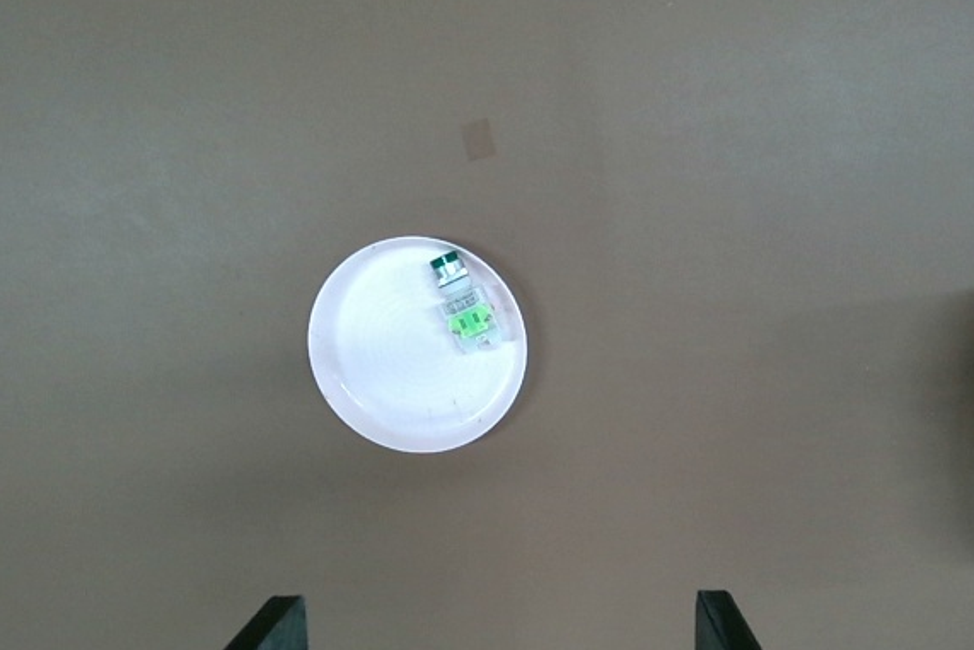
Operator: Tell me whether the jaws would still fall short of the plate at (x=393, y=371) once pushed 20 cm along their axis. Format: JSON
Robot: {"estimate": true}
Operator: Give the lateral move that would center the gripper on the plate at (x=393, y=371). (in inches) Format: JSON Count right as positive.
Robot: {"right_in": -5}
